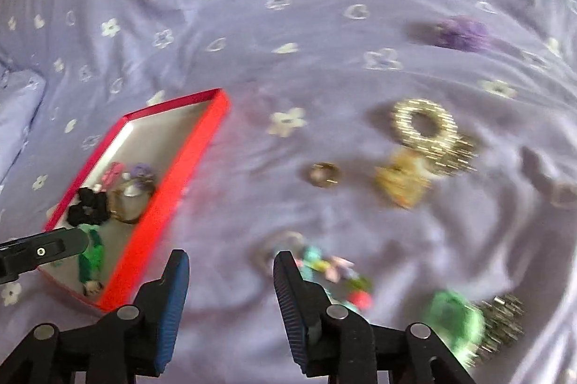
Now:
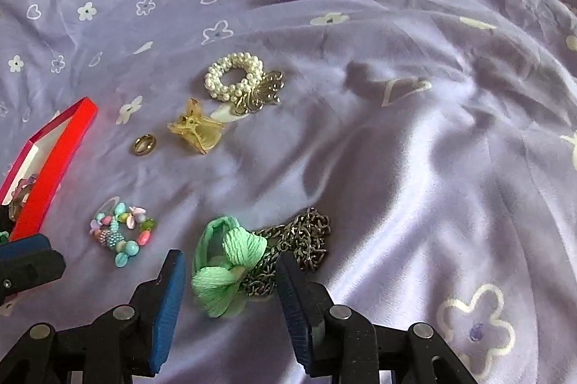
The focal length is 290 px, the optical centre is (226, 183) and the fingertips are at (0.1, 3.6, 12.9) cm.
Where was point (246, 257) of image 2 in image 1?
[476, 337]
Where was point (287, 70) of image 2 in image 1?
[475, 137]
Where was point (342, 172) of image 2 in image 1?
[537, 268]
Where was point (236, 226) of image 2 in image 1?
[469, 306]
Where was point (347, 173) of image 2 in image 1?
[539, 268]
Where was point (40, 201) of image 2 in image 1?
[164, 206]
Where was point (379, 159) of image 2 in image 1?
[561, 262]
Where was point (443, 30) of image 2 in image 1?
out of view
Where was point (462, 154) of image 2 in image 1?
out of view
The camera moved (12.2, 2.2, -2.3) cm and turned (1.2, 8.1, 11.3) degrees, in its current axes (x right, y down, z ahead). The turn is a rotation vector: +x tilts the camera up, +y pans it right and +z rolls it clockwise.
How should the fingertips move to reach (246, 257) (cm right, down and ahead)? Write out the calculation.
Match in image 1: (476, 337)
Lens distortion: too large to triangulate
Depth ≈ 13.2 cm
Right of the camera = (x - centre x) · depth / focal length = (246 - 226) · 13.2 / 290 = 0.9 cm
Down from the camera = (y - centre y) · depth / focal length = (257 - 183) · 13.2 / 290 = 3.4 cm
Offset = (right, down, depth) - fingertips = (0.9, 3.4, 13.2) - (0.1, 3.6, 12.9) = (0.8, -0.2, 0.3) cm
Between the fingers? yes
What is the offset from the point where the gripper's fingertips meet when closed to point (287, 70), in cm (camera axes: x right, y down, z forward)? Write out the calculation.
Match in image 1: (475, 137)
Lens distortion: too large to triangulate
Depth ≈ 22.8 cm
Right of the camera ≈ 5.1 cm
Down from the camera ≈ -9.6 cm
Offset = (right, down, depth) - fingertips = (5.1, -9.6, 22.8) - (0.1, 3.6, 12.9) = (5.0, -13.2, 9.9) cm
Between the fingers? no
